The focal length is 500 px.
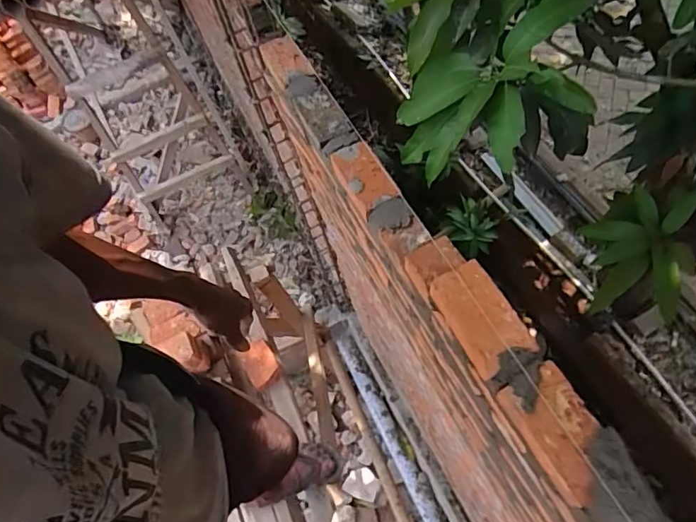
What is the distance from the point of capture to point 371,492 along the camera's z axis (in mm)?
2474

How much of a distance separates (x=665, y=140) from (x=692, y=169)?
18.1 cm

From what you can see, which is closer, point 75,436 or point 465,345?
point 75,436

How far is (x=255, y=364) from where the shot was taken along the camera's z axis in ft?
4.324

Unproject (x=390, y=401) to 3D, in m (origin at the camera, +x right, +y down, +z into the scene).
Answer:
(0.209, 0.694, 2.484)

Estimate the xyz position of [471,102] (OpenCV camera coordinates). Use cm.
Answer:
(21.0, -27.0, 84.5)

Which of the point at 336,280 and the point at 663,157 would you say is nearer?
the point at 663,157

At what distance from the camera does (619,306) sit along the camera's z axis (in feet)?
8.428

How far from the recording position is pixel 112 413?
277 mm

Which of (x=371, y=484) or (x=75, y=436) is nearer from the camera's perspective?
(x=75, y=436)

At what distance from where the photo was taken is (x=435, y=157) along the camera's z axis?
933mm

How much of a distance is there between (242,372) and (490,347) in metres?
0.821

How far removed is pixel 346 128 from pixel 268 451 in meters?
0.606

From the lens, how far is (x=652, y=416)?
2.461m

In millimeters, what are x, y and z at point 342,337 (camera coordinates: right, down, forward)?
(-26, 408, 2672)

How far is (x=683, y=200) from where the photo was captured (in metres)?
1.532

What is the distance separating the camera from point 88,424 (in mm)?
256

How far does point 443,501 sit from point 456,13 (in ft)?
6.823

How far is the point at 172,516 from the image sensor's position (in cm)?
42.3

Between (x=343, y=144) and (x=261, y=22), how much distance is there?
418 millimetres

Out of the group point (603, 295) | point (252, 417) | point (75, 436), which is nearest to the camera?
point (75, 436)

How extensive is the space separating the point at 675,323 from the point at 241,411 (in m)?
2.518

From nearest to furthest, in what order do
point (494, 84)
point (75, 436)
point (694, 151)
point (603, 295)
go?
point (75, 436)
point (494, 84)
point (694, 151)
point (603, 295)
